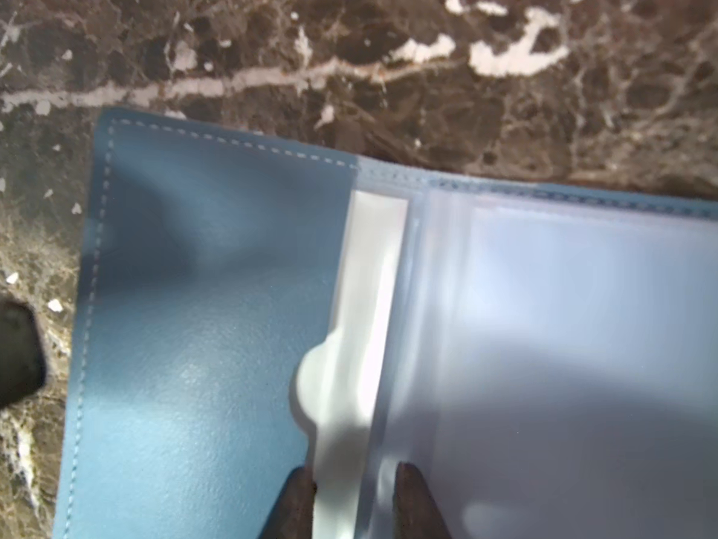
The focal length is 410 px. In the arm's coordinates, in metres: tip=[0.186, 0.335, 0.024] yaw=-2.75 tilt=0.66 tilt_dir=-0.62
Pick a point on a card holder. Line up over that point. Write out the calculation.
Card holder: at (634, 364)
Going straight down, the gripper lands at: (353, 480)
Gap right in the picture ≈ 0.058 m
Gap up in the picture ≈ 0.029 m
Picture right, in the arm's axes = (cos(yaw), sin(yaw)) = (cos(-2.75), sin(-2.75)) = (-0.924, -0.382)
Picture up, in the arm's axes = (-sin(yaw), cos(yaw)) = (0.382, -0.924)
Move = gap right * picture right + gap up * picture up = 0.058 * (-0.924, -0.382) + 0.029 * (0.382, -0.924) = (-0.043, -0.049) m
Goal = tip + move = (0.186, 0.335) + (-0.043, -0.049) = (0.143, 0.286) m
Distance to move = sqrt((-0.043)^2 + (-0.049)^2) = 0.065 m
Lined up already (within 0.02 m)? 0.065 >= 0.02, so no
